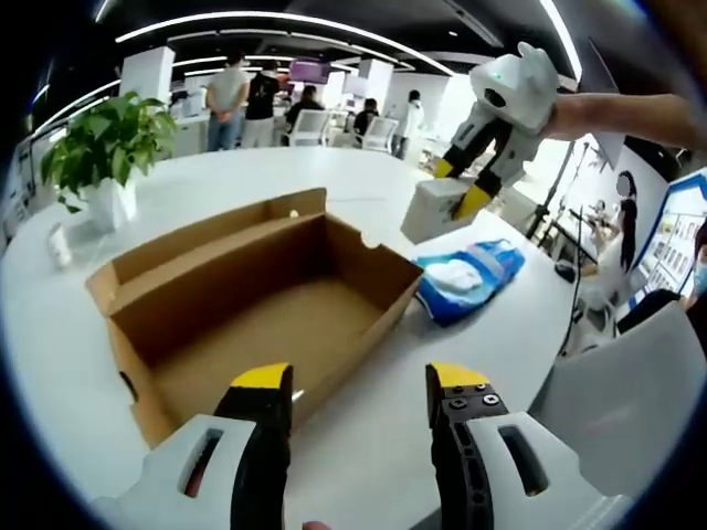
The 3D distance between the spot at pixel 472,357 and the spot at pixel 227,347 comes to 30 cm.
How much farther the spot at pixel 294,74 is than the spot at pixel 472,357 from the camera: 202 cm.
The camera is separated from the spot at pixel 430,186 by 20 cm.
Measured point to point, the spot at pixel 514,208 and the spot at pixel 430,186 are 238 cm apart.
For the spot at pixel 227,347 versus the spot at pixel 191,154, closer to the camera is the spot at pixel 227,347.
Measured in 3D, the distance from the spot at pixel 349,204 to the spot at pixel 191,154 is 289 cm.
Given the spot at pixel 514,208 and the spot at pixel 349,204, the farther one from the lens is the spot at pixel 514,208.
